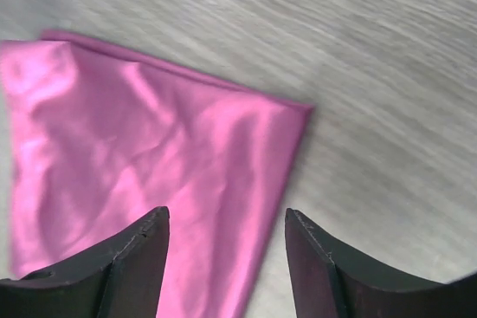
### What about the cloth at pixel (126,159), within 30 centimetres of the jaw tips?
Yes.

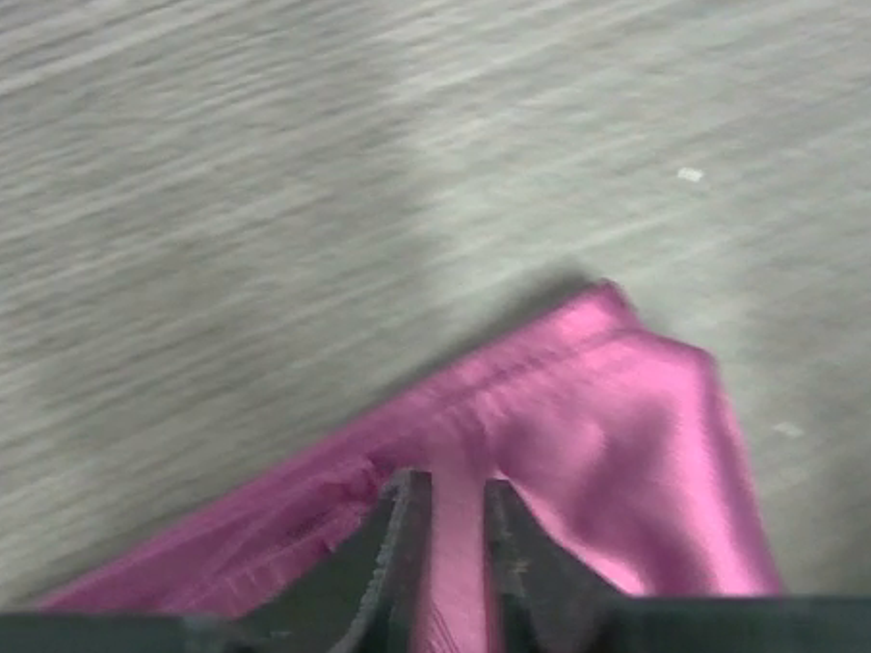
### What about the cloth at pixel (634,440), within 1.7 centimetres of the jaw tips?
No.

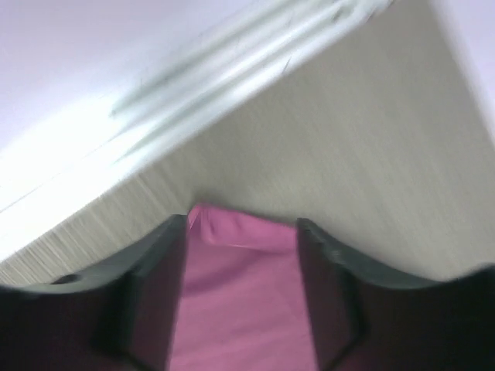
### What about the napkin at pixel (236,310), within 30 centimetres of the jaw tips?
Yes.

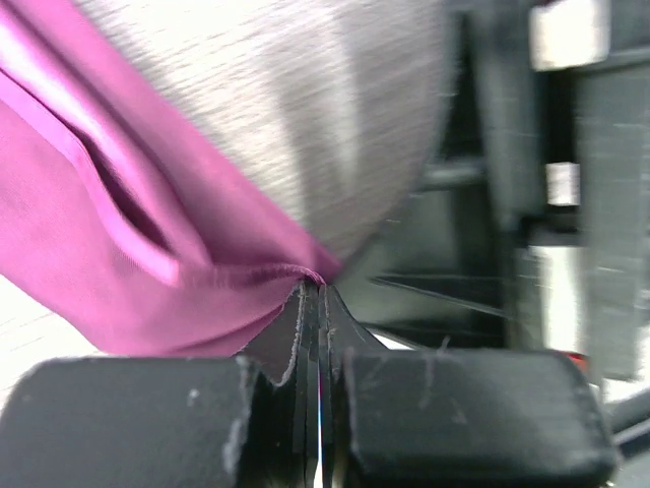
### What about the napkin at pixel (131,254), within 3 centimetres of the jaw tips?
No.

